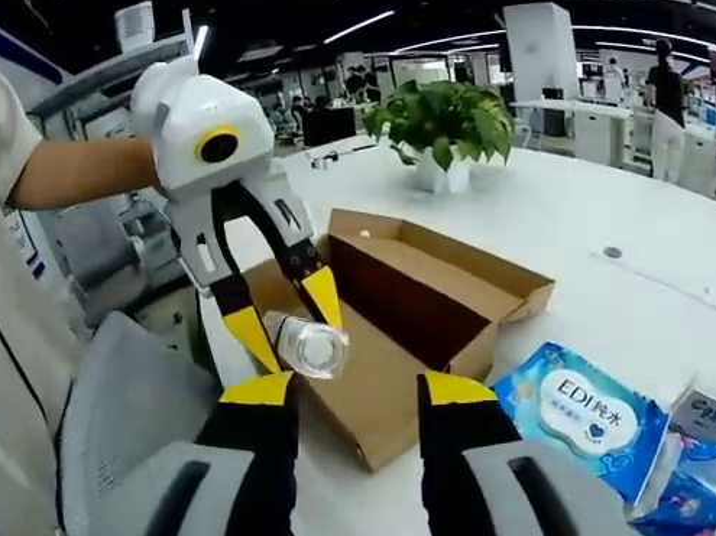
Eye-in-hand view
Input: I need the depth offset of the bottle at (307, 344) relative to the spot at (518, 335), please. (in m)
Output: -0.180m.
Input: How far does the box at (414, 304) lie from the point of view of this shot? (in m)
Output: 0.335m.
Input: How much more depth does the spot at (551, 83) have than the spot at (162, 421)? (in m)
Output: 3.428m.
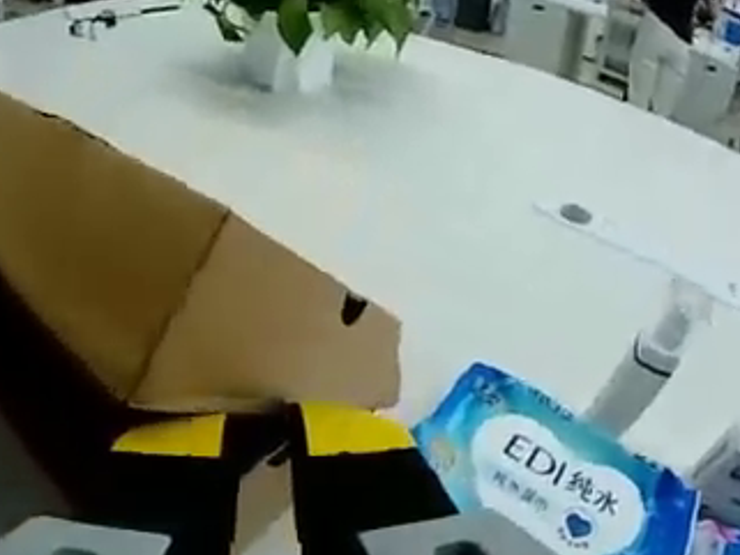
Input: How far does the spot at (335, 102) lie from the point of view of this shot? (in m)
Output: 0.668m.
